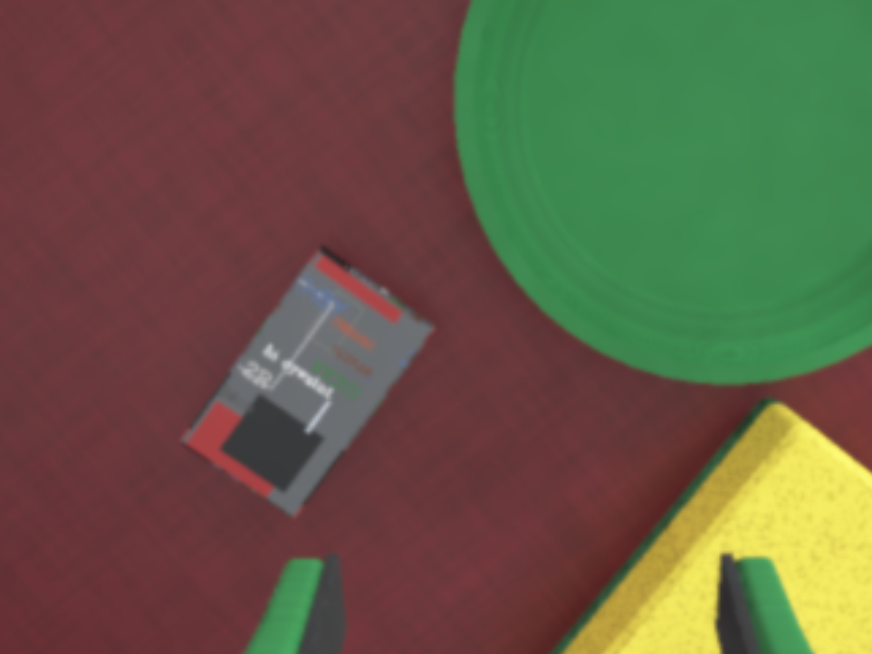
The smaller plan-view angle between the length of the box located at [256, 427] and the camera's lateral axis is 54°.
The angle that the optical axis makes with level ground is 81°.
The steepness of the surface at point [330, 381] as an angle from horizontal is 0°.
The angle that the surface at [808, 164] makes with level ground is 0°.
